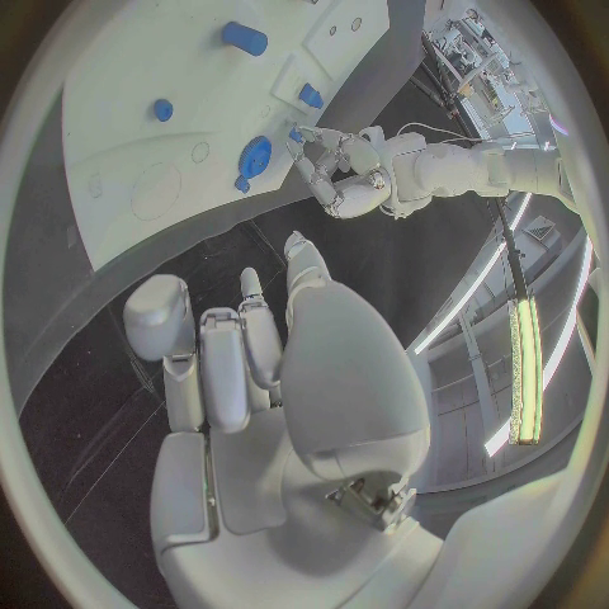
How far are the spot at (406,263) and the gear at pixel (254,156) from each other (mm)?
919 mm or so.
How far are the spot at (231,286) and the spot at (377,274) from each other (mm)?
791 mm or so.
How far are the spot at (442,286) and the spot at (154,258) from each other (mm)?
1268 mm or so.
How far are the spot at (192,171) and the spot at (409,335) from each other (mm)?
1221 mm or so.
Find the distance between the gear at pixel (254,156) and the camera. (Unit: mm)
It's roughly 216 mm from the lens.
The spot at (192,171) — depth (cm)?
16.3 cm from the camera.
